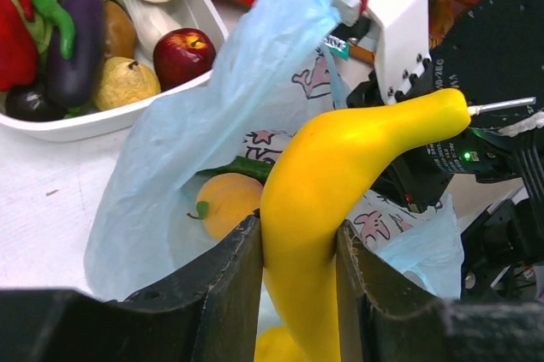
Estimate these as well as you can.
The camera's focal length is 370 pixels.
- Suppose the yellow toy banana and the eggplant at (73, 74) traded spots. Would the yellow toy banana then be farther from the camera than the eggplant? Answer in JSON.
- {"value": "yes"}
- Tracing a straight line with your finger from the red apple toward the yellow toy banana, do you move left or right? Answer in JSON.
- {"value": "right"}
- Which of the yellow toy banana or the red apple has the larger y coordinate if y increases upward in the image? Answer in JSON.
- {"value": "the red apple"}
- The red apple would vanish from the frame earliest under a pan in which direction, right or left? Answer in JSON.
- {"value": "right"}
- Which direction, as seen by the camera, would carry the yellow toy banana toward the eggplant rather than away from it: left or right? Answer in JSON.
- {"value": "left"}
